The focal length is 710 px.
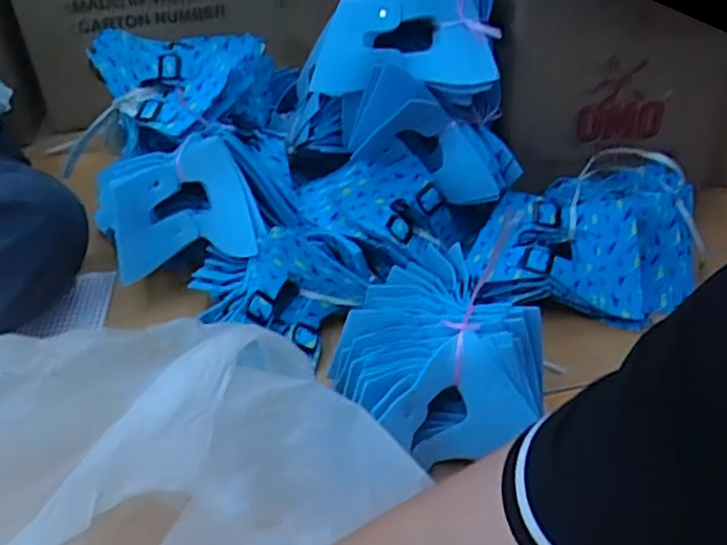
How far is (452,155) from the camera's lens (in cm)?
79.4

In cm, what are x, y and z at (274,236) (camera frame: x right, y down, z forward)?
(-9.3, -3.8, 73.9)

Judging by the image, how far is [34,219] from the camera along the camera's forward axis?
744 mm

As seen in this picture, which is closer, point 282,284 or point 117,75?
point 282,284

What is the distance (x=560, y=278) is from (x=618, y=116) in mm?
211

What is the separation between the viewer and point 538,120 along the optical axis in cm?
83.3

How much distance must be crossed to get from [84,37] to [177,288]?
53.9 cm

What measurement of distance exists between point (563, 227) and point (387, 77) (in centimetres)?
25.7

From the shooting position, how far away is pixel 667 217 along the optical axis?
79.8cm

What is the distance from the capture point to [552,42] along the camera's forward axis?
0.808 metres

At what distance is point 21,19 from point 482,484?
1169 mm

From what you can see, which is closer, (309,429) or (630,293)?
(309,429)

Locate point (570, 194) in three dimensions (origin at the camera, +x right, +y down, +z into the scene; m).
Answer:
(0.240, -0.091, 0.821)

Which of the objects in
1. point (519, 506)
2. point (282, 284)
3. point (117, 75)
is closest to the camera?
point (519, 506)

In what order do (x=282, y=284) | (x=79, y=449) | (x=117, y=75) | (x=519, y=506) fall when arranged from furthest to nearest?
(x=117, y=75) → (x=282, y=284) → (x=79, y=449) → (x=519, y=506)

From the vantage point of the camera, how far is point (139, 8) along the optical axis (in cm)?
120.1

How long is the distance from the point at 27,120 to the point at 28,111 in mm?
17

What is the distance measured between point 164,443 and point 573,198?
0.538 meters

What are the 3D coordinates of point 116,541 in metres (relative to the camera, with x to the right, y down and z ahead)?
(-0.196, 0.213, 0.560)

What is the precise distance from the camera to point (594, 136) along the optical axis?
0.840m

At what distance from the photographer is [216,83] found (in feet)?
2.665

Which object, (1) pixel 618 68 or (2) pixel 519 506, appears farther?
(1) pixel 618 68

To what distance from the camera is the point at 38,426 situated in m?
0.478
